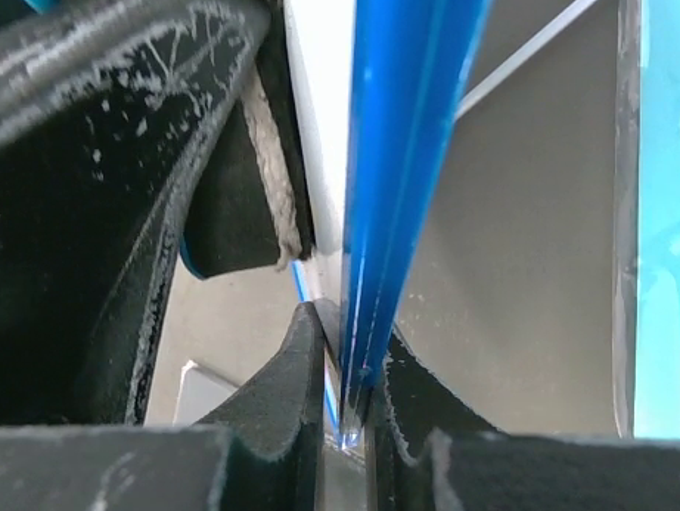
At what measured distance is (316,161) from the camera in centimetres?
8.0

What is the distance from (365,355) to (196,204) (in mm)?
35

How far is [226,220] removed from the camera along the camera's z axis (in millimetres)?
91

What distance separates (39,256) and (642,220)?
0.162 metres

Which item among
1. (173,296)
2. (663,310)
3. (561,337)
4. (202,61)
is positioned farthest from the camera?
(173,296)

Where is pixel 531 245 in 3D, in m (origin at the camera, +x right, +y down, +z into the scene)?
(0.065, -0.003, 0.193)

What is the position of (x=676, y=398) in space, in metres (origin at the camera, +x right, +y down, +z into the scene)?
(0.098, 0.042, 0.164)

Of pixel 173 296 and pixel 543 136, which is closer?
pixel 543 136

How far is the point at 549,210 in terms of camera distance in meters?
0.189

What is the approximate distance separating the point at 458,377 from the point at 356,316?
141mm

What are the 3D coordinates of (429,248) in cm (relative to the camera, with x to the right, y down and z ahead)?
(3.5, -0.3, 22.0)

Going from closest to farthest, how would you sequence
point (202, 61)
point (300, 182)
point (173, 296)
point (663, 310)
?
point (202, 61)
point (300, 182)
point (663, 310)
point (173, 296)

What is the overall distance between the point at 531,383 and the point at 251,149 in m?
0.148

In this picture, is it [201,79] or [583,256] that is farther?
[583,256]

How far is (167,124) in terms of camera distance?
6.9 centimetres

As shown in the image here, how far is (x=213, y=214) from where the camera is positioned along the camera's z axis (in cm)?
9.0

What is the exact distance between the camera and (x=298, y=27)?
6.8 centimetres

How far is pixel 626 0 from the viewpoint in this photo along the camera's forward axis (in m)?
0.171

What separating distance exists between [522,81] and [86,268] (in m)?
0.164

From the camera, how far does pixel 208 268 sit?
0.097 m

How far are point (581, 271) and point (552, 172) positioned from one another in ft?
0.112

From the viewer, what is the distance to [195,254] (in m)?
0.094

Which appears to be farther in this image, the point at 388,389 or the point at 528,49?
the point at 528,49
